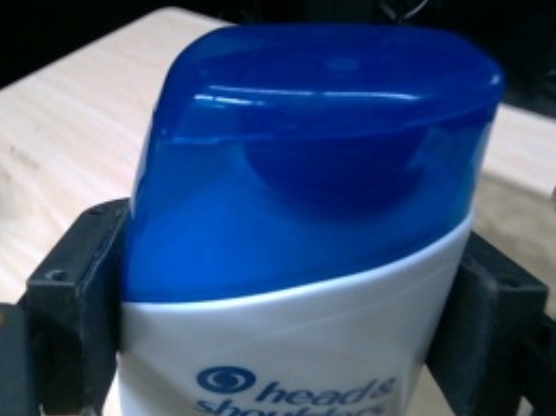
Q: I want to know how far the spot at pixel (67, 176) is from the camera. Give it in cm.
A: Estimated at 39.2 cm.
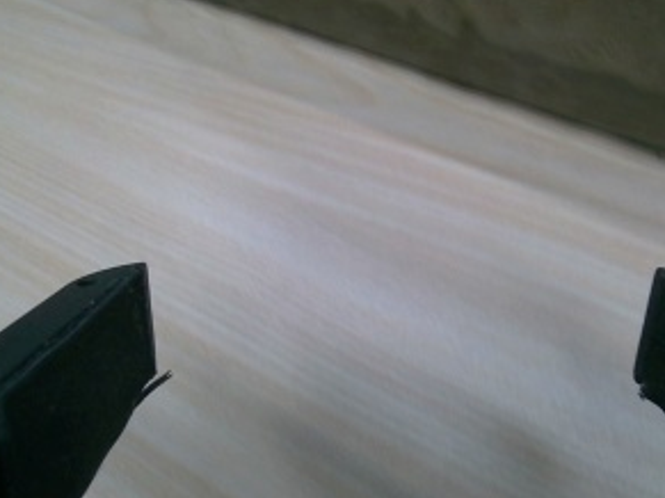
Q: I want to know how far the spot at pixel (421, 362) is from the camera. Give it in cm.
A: Estimated at 13.0 cm.
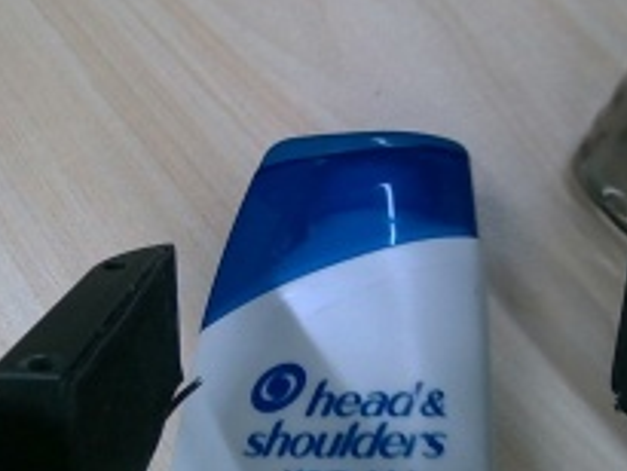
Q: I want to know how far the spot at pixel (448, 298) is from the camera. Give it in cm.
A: Estimated at 11.2 cm.
